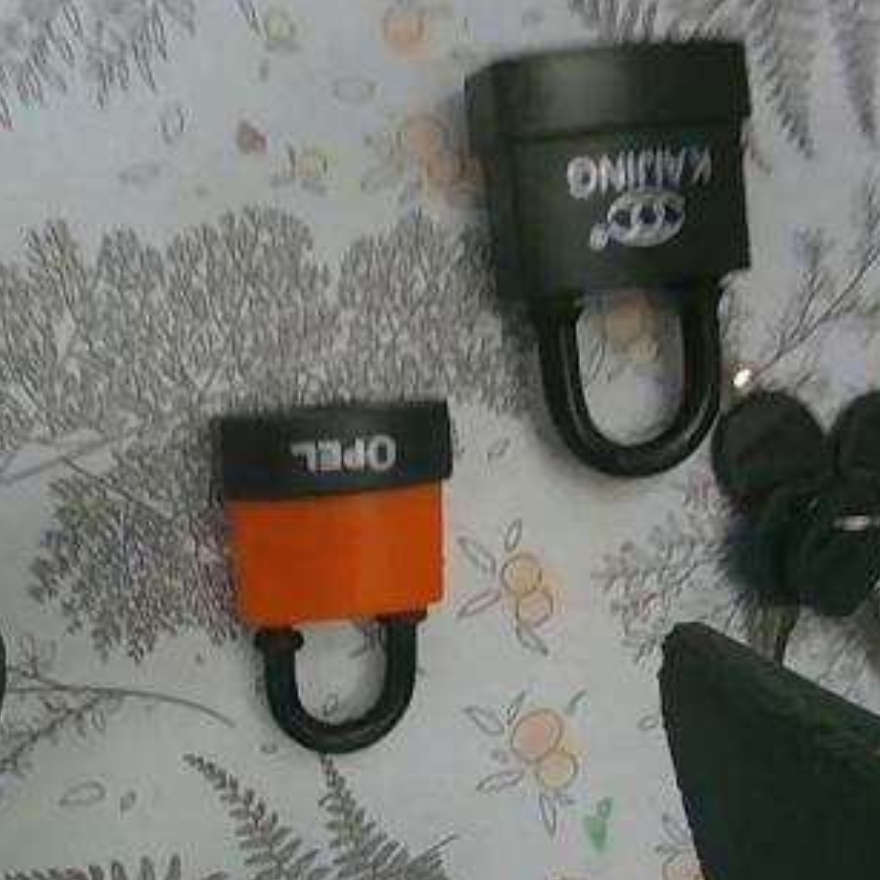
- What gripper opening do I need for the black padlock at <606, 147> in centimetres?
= 5.3
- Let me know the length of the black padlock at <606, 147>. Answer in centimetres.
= 8.7
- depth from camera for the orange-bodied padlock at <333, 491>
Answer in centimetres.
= 21.3
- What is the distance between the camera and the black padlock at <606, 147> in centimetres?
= 21.9
